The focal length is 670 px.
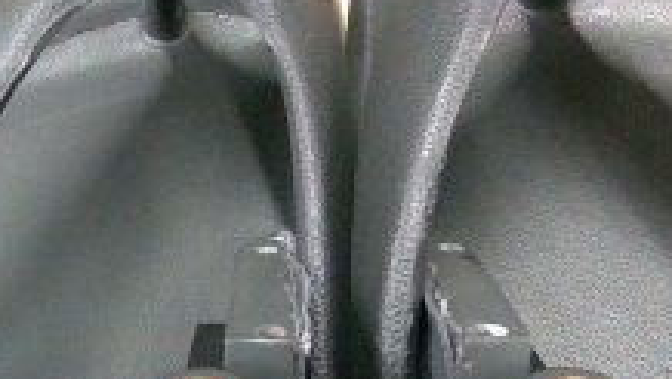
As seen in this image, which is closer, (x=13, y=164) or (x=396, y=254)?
(x=396, y=254)

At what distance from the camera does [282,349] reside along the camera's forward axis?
0.073 m

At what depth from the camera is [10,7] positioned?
10.4 cm

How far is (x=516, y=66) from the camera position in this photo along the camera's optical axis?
177 millimetres

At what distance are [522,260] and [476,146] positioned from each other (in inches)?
1.31

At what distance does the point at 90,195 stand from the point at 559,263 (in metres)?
0.110

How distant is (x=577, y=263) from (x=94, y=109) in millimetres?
124

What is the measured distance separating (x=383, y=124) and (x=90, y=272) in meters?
0.088

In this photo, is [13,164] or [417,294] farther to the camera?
[13,164]

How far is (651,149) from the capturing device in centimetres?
16.8

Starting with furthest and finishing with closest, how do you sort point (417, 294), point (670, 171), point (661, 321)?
point (670, 171) → point (661, 321) → point (417, 294)

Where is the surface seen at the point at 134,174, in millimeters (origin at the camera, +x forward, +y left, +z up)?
(164, 50, 4)

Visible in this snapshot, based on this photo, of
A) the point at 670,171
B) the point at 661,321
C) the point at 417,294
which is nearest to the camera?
the point at 417,294

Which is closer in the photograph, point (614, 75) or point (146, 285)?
point (146, 285)

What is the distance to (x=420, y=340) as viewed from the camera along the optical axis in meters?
0.085

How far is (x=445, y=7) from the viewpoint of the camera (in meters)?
0.099

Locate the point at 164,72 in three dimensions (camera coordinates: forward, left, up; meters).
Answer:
(0.177, 0.045, 0.030)

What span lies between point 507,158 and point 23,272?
11.8 centimetres

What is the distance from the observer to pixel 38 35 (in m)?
0.105

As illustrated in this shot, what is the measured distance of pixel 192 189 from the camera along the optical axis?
0.161 metres

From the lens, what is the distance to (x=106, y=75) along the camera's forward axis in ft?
0.585

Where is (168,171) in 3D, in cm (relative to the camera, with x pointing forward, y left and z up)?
(16.3, 4.1, 0.4)
